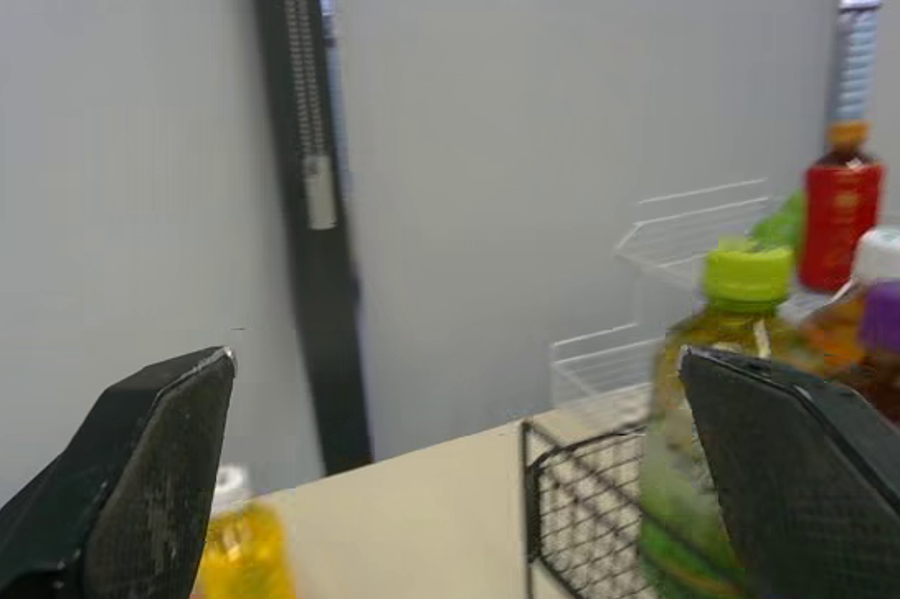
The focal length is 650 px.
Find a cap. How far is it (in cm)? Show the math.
Pixel: (894, 324)
Opposite edges: (894, 281), (894, 352)
Size in pixels = 352 - 281 = 71 px
Actual size ~ 2.2 cm
Distance = focal length * actual size / size in pixels = 650 * 2.2 / 71 = 20.1 cm
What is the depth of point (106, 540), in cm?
6.0
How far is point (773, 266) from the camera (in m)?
0.238
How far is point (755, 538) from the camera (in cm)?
8.3
